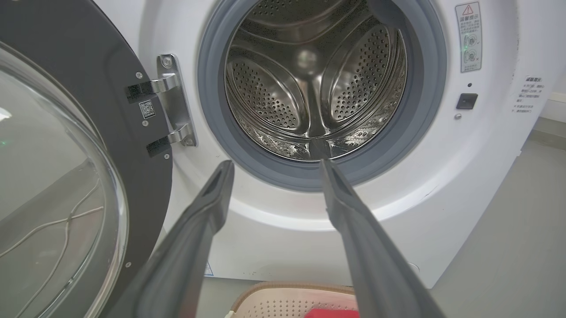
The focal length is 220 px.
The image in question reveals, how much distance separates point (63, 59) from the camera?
189 millimetres

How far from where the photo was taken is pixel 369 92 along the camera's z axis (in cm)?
68.8

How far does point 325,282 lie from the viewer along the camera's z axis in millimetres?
525

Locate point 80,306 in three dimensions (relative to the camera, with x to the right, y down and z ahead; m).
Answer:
(-0.203, 0.156, 0.207)

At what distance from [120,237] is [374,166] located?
34.7 centimetres

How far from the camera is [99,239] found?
24.0 cm

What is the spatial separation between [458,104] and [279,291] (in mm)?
439

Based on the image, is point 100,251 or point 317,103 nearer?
point 100,251

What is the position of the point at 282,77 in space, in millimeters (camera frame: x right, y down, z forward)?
(3, -228, 665)

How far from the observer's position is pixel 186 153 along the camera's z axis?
0.378 metres

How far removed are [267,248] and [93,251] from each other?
30.9cm

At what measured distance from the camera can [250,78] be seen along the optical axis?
69.6 cm

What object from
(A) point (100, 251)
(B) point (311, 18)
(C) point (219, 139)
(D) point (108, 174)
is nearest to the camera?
(D) point (108, 174)

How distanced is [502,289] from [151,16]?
924 mm

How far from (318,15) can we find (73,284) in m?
0.705

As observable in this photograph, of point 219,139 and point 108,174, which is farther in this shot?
point 219,139

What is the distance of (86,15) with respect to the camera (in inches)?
7.78

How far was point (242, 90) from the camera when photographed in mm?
718

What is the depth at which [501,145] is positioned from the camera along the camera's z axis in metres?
0.303

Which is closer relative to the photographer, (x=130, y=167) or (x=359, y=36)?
(x=130, y=167)

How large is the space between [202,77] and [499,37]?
0.381 meters

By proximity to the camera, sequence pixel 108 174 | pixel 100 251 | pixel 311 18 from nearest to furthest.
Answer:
pixel 108 174 < pixel 100 251 < pixel 311 18

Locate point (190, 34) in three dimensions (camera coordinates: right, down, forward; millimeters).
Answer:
(-120, -156, 285)
